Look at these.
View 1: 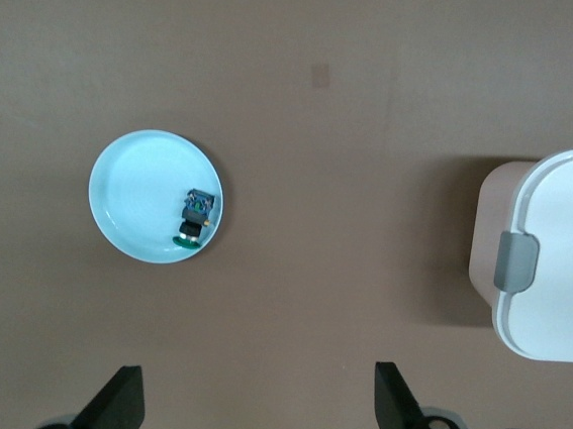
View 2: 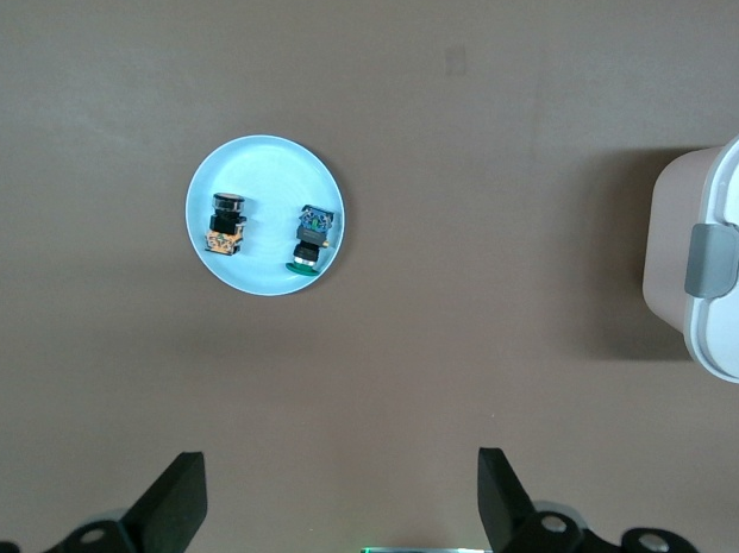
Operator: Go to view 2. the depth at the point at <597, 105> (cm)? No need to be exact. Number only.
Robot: 51
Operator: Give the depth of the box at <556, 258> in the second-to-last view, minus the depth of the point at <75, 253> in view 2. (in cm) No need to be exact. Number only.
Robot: -16
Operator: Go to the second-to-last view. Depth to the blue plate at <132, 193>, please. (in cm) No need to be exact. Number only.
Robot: 55
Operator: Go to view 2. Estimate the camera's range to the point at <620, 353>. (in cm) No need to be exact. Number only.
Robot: 57
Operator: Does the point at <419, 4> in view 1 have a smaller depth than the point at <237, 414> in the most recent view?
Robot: yep
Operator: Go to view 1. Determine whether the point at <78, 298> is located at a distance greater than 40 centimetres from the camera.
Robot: yep
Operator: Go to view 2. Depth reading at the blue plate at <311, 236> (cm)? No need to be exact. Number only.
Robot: 53
